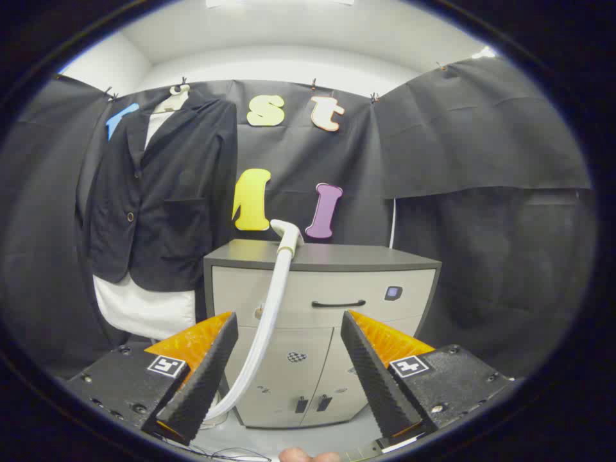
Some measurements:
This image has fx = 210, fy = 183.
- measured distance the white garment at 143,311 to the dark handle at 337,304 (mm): 454
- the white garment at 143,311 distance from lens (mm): 336
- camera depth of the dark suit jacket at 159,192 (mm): 374
